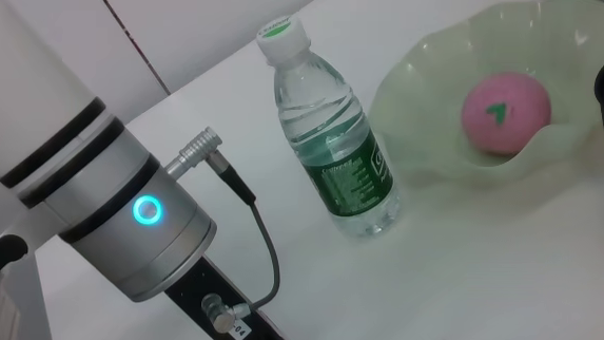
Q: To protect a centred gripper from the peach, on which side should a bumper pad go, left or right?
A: Right
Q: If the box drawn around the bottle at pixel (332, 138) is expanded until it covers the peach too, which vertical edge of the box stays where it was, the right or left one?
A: Left
